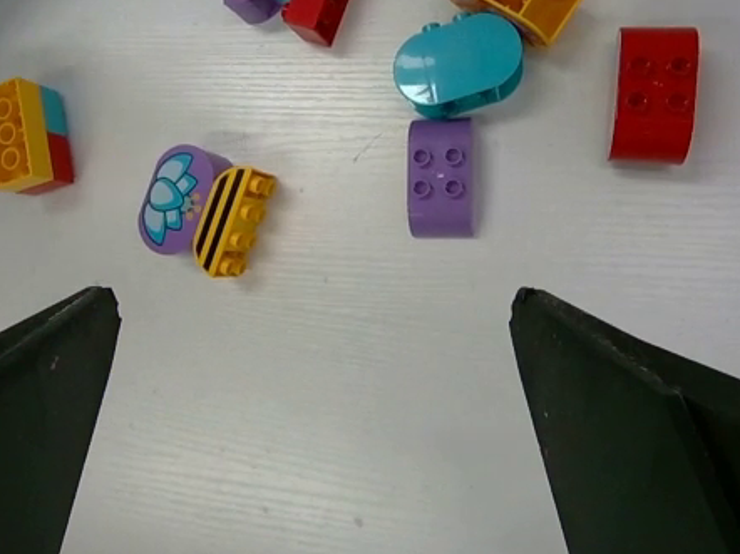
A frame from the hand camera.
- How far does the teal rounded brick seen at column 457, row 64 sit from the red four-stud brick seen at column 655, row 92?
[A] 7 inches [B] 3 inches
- [B]
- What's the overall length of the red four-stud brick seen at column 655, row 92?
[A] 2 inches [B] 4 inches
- [A]
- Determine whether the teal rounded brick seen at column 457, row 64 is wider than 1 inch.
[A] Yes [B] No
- [A]
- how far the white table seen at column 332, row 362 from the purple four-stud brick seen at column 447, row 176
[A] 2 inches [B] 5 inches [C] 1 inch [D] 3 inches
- [B]
